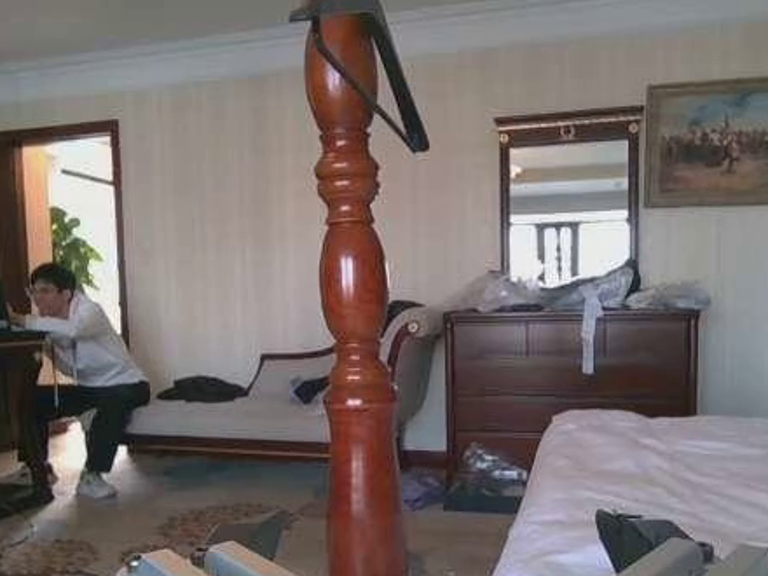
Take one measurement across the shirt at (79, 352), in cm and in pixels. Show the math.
Actual size: about 32.6 cm
Edge pixels: (58, 366), (114, 330)
Apparent size = sqrt((114 - 58)^2 + (366 - 330)^2) = 67 px
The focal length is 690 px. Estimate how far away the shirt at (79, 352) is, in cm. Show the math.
Depth = focal length * actual size / apparent size = 690 * 32.6 / 67 = 335.7 cm
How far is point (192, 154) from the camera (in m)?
4.175
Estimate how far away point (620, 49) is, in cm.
351.0
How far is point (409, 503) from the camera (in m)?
3.143
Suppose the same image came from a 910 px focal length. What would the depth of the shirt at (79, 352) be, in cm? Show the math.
Depth = focal length * actual size / apparent size = 910 * 32.6 / 67 = 442.8 cm
